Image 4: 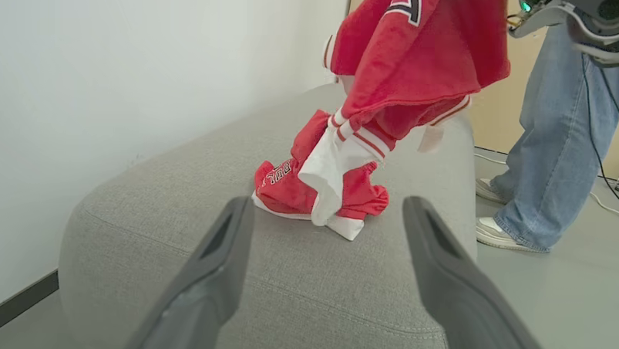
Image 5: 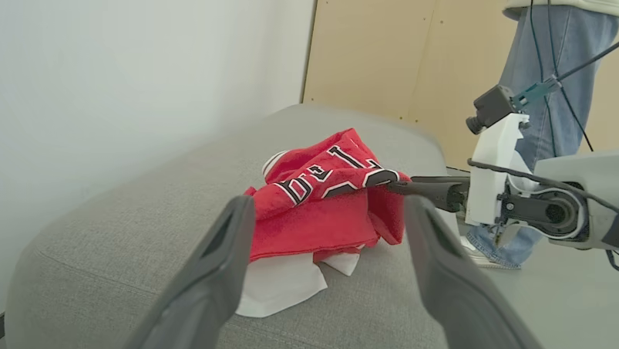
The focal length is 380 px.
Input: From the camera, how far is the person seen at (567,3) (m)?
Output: 0.850 m.
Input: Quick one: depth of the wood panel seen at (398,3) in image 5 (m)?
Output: 2.088 m.
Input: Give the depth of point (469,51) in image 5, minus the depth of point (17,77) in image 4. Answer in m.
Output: 1.402 m.
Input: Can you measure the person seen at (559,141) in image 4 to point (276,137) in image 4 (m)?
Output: 0.816 m.
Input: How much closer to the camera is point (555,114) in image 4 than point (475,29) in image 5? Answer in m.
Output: 1.053 m.
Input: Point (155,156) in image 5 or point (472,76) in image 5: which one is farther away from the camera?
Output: Point (472,76) in image 5.
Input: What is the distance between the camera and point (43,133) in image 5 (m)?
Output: 0.741 m.
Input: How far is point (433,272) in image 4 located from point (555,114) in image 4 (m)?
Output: 1.133 m.
